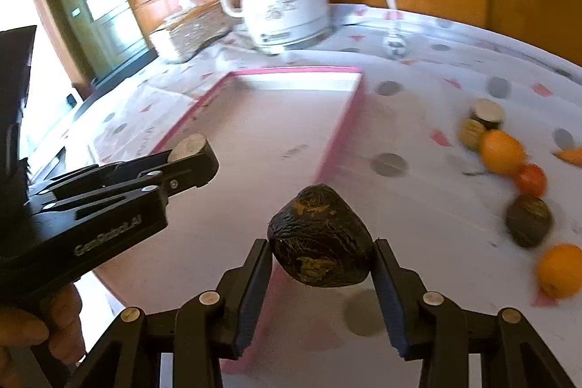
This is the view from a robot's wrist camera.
Question: If the red tomato @ 531,181 and the dark wrinkled fruit @ 322,244 traded places, would the dark wrinkled fruit @ 322,244 then be on the left or right of the red tomato @ 531,181 in the photo?
Answer: right

Question: A scan reads the image's pixels row by row starting from the top. Which does it reach first, the red tomato @ 531,181 or the dark wrinkled fruit @ 322,244?
Answer: the red tomato

Question: If the yellow fruit @ 501,153 stays put and the dark wrinkled fruit @ 322,244 is nudged sideways toward it, is the dark wrinkled fruit @ 322,244 nudged right or left?
Answer: right

Question: For someone behind the camera facing the same way, is the yellow fruit @ 501,153 on their left-hand side?
Answer: no

